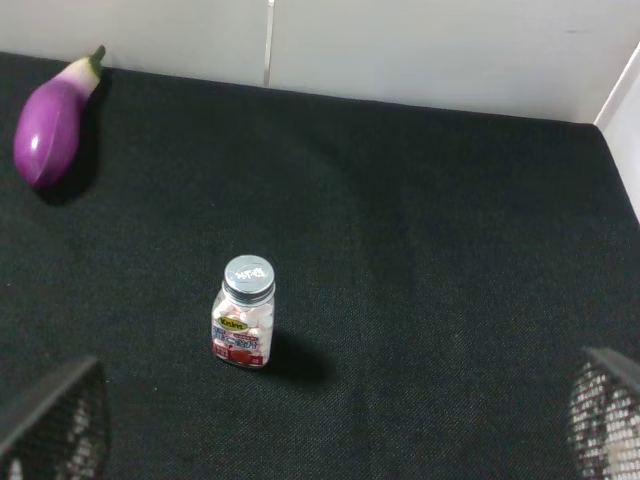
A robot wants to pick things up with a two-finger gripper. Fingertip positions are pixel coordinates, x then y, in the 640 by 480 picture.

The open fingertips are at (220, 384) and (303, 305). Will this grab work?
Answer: No

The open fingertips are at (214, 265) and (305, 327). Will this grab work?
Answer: Yes

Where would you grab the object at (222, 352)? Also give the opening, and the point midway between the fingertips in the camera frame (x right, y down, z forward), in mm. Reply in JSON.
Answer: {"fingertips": [[199, 303], [288, 309]], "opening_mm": 57, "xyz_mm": [-47, 40, 389]}

